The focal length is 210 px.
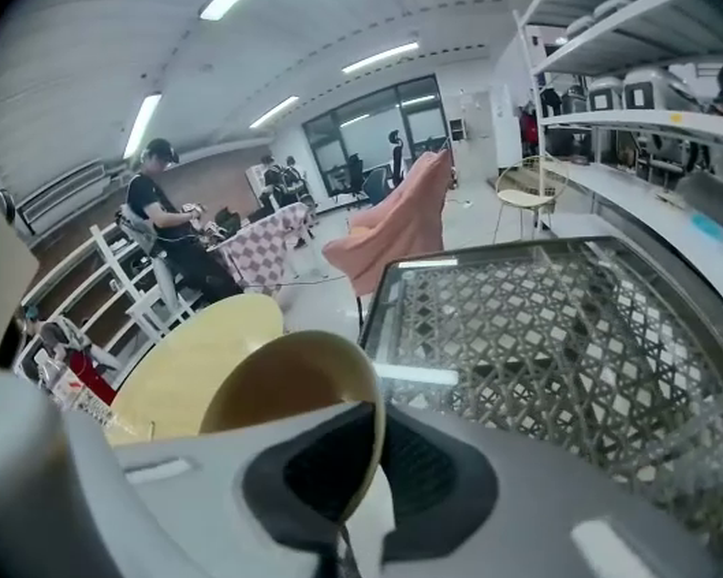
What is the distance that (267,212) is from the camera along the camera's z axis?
5.862 ft

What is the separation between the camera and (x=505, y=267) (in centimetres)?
35.7

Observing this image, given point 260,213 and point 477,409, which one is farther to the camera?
point 260,213

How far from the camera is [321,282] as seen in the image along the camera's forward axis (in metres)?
2.13

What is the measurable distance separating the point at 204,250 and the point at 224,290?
0.32 m

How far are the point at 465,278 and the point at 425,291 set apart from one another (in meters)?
0.09

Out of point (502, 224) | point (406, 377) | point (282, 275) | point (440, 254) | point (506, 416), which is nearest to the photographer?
point (506, 416)

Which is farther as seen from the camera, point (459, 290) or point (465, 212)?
point (465, 212)

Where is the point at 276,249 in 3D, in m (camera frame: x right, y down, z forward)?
(-0.689, -0.324, 1.606)

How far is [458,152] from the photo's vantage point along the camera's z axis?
3606mm

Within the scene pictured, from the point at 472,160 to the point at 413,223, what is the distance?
4.22 metres

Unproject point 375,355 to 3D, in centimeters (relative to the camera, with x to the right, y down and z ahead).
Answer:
(2.0, 10.0, 29.6)

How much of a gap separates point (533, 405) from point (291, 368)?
0.838 ft

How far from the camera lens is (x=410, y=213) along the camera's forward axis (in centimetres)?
80.7

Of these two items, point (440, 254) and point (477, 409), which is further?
point (440, 254)

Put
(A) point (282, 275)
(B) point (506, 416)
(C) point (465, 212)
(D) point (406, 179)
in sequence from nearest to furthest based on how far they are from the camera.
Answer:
(B) point (506, 416)
(D) point (406, 179)
(A) point (282, 275)
(C) point (465, 212)

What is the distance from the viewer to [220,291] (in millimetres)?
1342

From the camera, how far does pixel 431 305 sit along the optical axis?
34.7cm

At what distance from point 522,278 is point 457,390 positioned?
256 millimetres

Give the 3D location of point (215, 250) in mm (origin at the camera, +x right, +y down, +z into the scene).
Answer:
(-1064, -285, 1329)

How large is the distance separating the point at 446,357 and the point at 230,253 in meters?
1.50

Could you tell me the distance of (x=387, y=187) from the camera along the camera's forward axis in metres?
1.93

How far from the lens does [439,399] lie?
0.21m
